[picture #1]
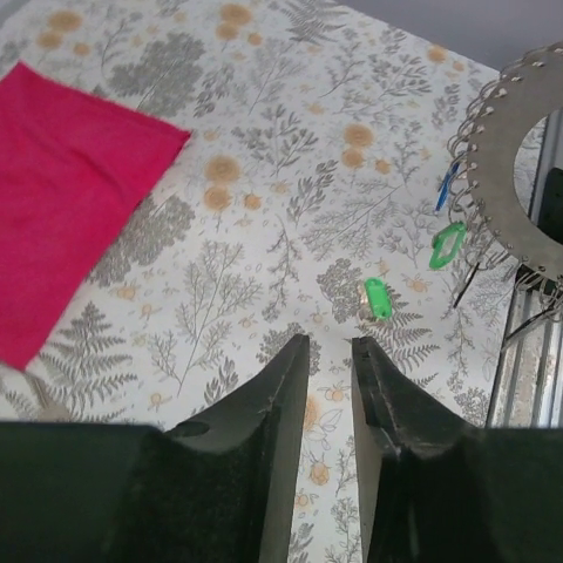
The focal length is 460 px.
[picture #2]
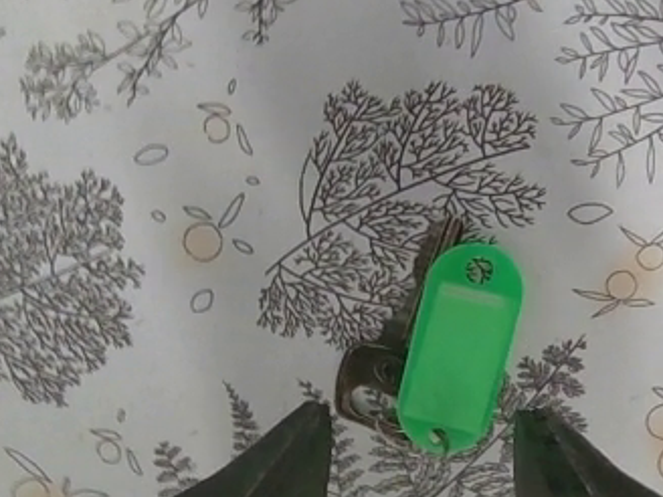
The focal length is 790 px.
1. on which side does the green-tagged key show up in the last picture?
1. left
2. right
2
